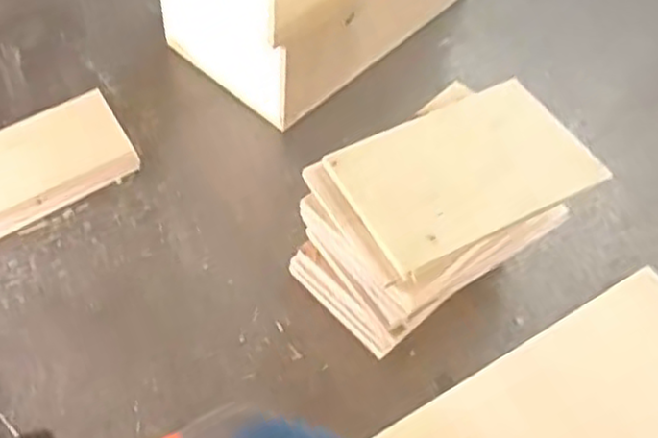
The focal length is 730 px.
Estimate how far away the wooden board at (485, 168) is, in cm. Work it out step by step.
Edges: (361, 223), (559, 120)
Real span ~ 16.9 cm
Span in the image = sqrt((559 - 361)**2 + (223 - 120)**2) = 223 px
Distance = focal length * real span / span in the image = 730 * 16.9 / 223 = 55.3 cm
